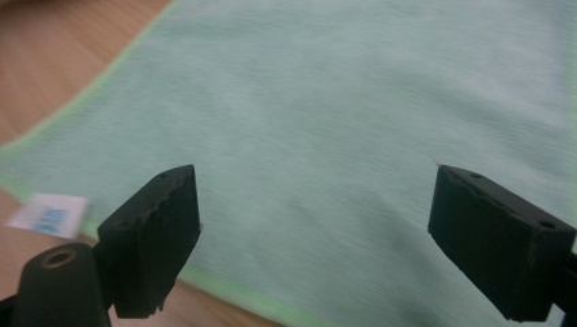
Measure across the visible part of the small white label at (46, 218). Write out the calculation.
Actual size ~ 2.0 cm
Endpoints: (44, 232), (52, 194)
Size in pixels = sqrt((52 - 44)**2 + (232 - 194)**2) = 39 px
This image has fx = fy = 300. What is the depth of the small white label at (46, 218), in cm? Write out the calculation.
Distance from the camera = focal length * actual size / size in pixels = 300 * 2.0 / 39 = 15.4 cm
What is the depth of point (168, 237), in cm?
7.4
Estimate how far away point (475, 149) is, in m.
0.14
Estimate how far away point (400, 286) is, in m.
0.12
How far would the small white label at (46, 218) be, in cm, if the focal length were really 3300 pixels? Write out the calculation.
Distance from the camera = focal length * actual size / size in pixels = 3300 * 2.0 / 39 = 169.2 cm
